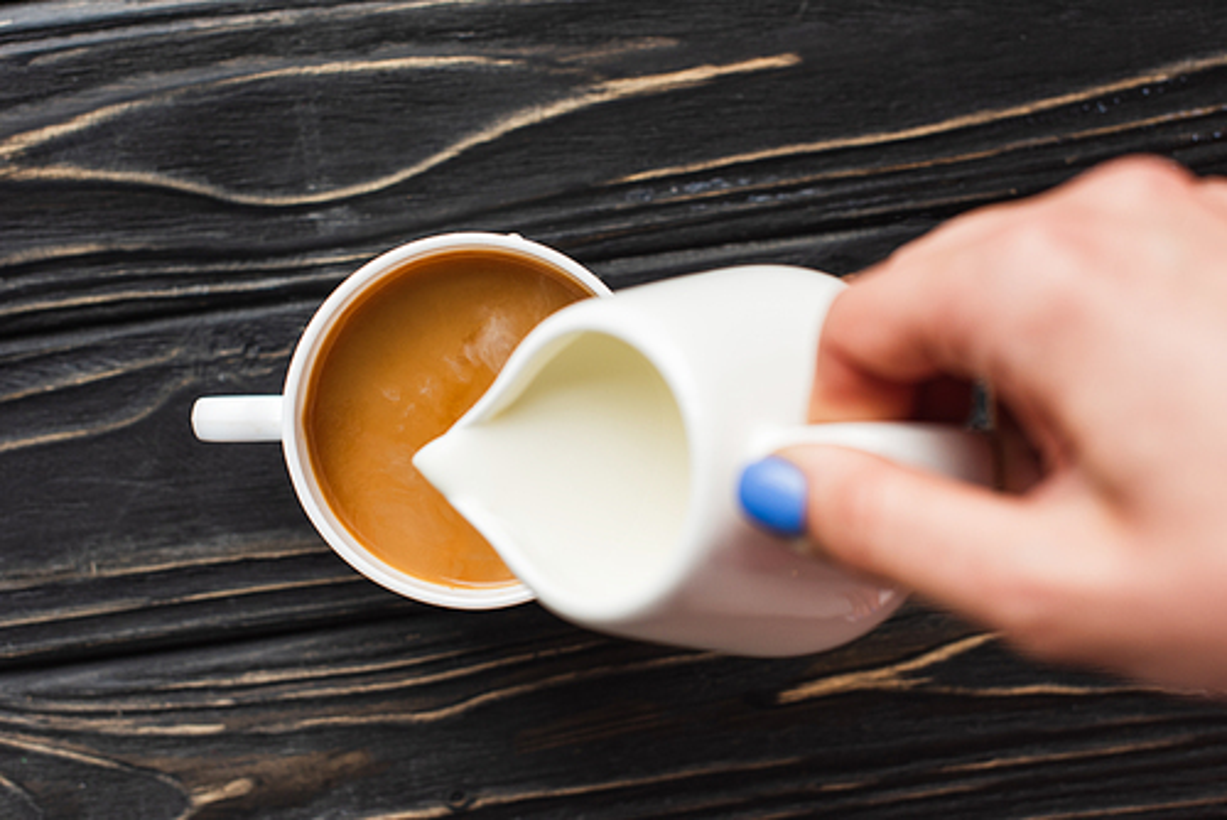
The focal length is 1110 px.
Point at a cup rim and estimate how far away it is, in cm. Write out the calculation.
Pixel: (298, 403)
Endpoints: (366, 575), (430, 236)
Apparent size = sqrt((430 - 366)**2 + (575 - 236)**2) = 345 px
Actual size ~ 8.3 cm
Depth = focal length * actual size / apparent size = 1110 * 8.3 / 345 = 26.7 cm
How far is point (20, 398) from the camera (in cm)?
31.0
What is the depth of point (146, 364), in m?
0.308
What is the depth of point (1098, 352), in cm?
16.3
